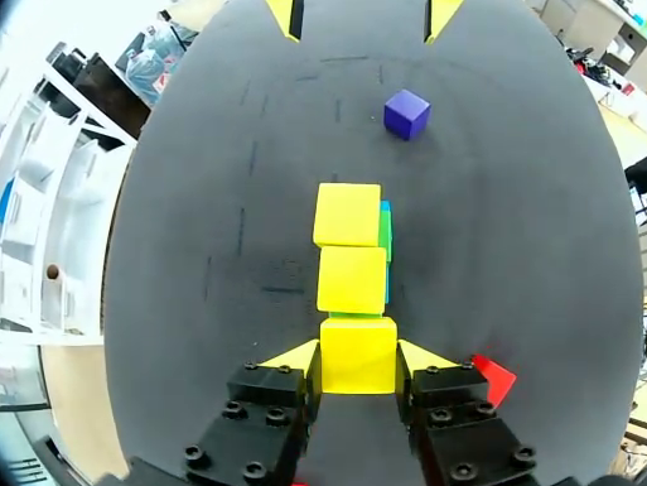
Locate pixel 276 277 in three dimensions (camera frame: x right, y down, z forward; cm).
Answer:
(-3.9, 2.8, 21.9)

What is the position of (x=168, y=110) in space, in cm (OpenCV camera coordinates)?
(-23.6, -19.2, 30.9)

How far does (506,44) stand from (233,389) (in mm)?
479

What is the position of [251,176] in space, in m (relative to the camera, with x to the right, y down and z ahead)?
(-0.071, -0.064, 0.247)

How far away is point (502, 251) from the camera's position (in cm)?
18.6

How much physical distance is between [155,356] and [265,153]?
0.801ft

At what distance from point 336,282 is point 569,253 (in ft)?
0.753

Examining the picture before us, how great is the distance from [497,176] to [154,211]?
0.365 metres

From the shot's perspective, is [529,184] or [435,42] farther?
[435,42]

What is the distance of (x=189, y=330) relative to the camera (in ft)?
0.736

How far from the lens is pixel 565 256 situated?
0.559 ft

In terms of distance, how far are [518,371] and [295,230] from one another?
23.1 centimetres

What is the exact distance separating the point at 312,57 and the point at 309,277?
10.58 inches

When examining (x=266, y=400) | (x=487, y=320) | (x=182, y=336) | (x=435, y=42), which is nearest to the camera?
(x=266, y=400)

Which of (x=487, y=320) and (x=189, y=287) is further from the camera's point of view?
(x=189, y=287)

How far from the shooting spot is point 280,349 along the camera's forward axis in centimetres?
20.5

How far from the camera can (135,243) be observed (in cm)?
26.2

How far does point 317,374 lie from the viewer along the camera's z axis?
0.334ft

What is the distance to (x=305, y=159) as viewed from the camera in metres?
0.239

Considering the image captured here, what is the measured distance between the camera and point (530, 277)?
17.6 cm

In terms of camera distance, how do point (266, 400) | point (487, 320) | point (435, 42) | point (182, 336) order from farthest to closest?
point (435, 42)
point (182, 336)
point (487, 320)
point (266, 400)

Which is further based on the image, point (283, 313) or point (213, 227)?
point (213, 227)

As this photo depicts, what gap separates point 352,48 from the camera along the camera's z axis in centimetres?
27.0
